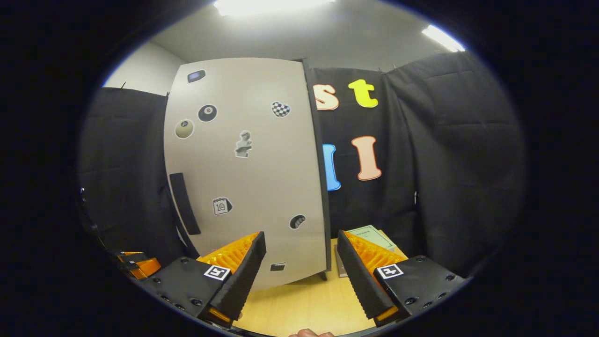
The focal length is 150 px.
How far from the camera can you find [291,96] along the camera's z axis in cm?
32.1

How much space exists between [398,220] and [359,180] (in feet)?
1.472

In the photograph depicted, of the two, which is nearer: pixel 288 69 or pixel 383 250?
pixel 383 250

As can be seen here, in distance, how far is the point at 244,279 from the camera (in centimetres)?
7.1

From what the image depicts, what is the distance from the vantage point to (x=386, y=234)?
0.853 meters

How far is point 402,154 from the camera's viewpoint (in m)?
0.787

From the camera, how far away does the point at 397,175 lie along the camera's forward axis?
81.1 cm

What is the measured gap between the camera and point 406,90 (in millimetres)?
685

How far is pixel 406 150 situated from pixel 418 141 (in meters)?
0.108

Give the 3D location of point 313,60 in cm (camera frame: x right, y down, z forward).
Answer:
(10.3, -99.0, 85.4)

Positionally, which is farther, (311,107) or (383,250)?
(311,107)

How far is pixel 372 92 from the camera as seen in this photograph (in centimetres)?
86.2

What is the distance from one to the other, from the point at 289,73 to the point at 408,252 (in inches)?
49.50

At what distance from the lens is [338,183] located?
0.852 m

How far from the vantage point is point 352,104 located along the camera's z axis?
0.868 metres

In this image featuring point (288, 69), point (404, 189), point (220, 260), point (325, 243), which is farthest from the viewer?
point (404, 189)

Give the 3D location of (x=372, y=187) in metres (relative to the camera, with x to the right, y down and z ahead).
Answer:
(0.456, 0.110, 0.865)

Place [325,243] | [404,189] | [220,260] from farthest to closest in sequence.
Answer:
[404,189] → [325,243] → [220,260]

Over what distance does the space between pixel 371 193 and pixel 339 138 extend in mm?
438

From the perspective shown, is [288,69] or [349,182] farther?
[349,182]

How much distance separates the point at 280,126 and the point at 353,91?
34.46 inches

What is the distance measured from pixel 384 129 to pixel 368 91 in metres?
0.344

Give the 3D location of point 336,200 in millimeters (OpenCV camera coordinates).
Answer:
(215, 192, 872)
